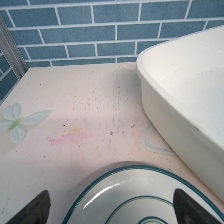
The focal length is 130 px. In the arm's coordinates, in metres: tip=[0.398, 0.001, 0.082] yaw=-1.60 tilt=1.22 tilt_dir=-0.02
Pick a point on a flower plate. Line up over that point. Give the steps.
Flower plate: at (140, 193)
Where the gripper would land: (111, 214)
Offset right in the image ≈ 0.035 m
Offset up in the image ≈ 0.018 m
Image right, in the arm's axes = (cos(yaw), sin(yaw)) = (cos(-1.60), sin(-1.60)) = (-0.029, -1.000)
Image up, in the arm's axes = (-sin(yaw), cos(yaw)) = (1.000, -0.029)
Move = offset right × image right + offset up × image up = 0.035 × (-0.029, -1.000) + 0.018 × (1.000, -0.029) = (0.017, -0.036) m
Goal = tip + move = (0.398, 0.001) + (0.017, -0.036) = (0.415, -0.035) m
Distance to move = √(0.017² + (-0.036)²) = 0.040 m
Lined up to begin with (within 0.02 m)? 0.040 ≥ 0.02, so no
